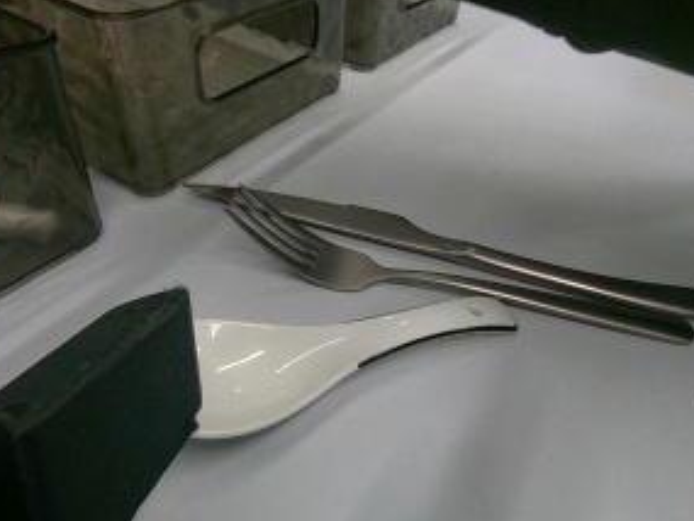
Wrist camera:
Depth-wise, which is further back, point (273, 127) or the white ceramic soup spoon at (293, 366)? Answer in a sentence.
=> Seen from the camera, of point (273, 127) and the white ceramic soup spoon at (293, 366) the further one is point (273, 127).
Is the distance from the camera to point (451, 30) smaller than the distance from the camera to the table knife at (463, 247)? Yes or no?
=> No
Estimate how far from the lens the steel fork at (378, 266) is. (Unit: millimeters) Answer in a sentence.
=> The camera is separated from the steel fork at (378, 266) by 213 mm.
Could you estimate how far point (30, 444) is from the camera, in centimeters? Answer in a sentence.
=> From where the picture was taken, point (30, 444) is about 5.7 cm away.
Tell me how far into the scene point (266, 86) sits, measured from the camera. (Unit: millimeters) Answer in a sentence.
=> The range from the camera to point (266, 86) is 265 mm.
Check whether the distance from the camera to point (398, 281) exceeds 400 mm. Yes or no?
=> No
